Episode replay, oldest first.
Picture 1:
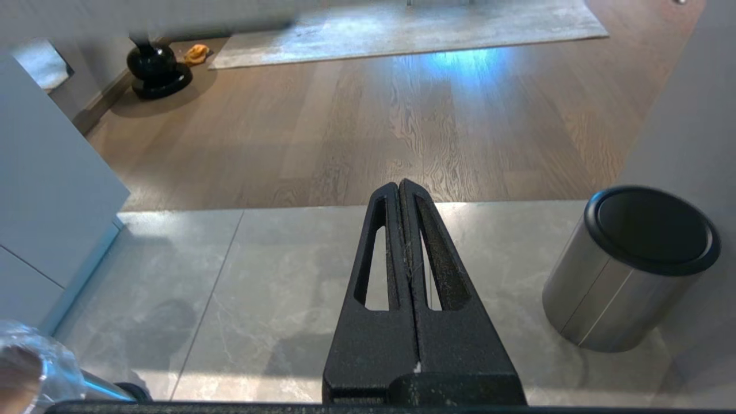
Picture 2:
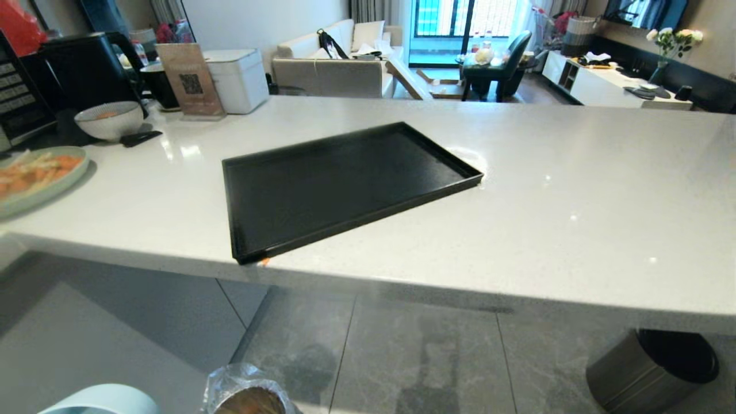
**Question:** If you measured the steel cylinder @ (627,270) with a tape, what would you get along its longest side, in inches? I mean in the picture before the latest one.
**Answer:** 13.9 in

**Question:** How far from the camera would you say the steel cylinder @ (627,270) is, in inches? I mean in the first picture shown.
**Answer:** 23.9 in

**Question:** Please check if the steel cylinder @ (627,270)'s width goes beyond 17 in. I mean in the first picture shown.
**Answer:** nope

